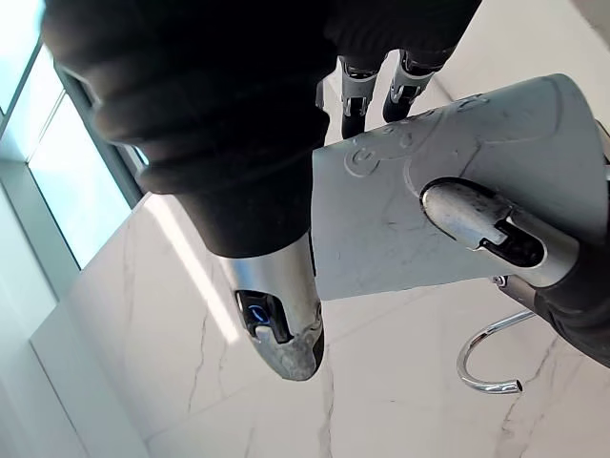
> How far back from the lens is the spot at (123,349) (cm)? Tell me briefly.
The camera is 105 centimeters from the spot at (123,349).
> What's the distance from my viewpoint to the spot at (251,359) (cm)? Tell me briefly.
About 85 centimeters.
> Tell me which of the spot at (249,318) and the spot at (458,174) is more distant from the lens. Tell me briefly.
The more distant is the spot at (458,174).
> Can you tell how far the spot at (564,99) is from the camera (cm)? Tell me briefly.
9 centimeters.
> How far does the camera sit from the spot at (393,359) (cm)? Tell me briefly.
Somewhere near 71 centimeters.
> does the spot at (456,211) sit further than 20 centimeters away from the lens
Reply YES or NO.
NO
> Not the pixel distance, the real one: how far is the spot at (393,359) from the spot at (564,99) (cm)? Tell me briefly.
roughly 72 centimeters
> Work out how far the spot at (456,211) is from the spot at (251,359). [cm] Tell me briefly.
86 centimeters
